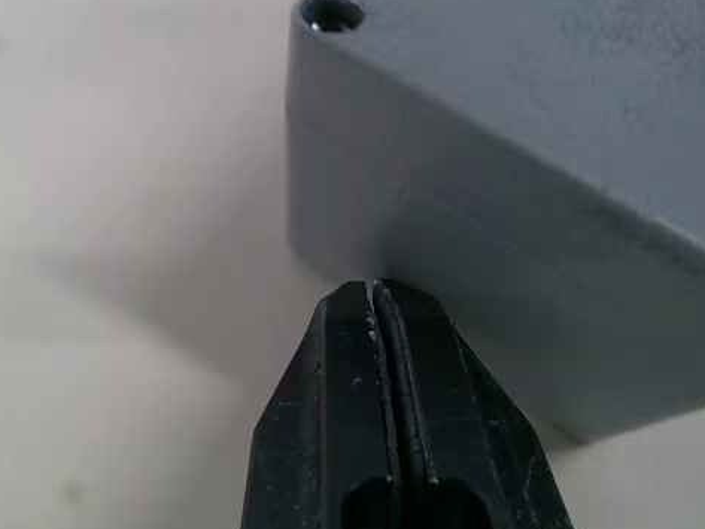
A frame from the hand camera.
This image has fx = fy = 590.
d(the lid at [552, 60], the spot at [377, 425]) (m): 0.05
distance camera to the spot at [388, 292] (m): 0.09
Euclidean the spot at [291, 388]–the spot at [470, 279] (m): 0.03
d(the spot at [388, 292], the spot at [413, 428]) (m): 0.03
